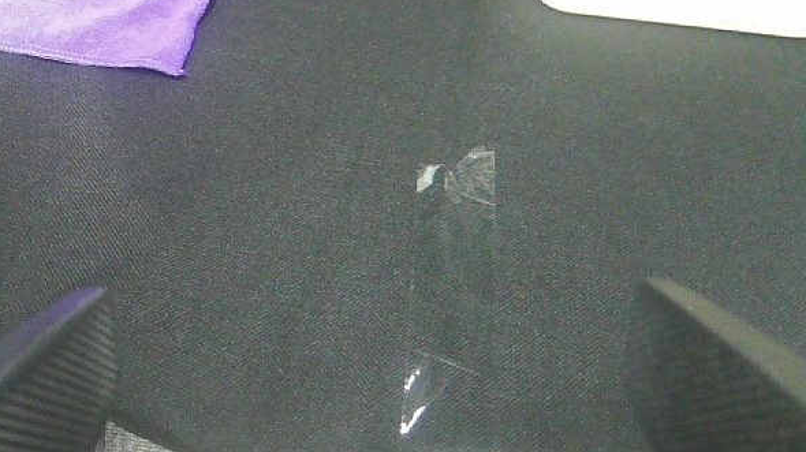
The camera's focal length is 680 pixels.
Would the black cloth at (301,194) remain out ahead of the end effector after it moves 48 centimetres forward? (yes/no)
No.
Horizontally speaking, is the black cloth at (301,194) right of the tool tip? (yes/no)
No.
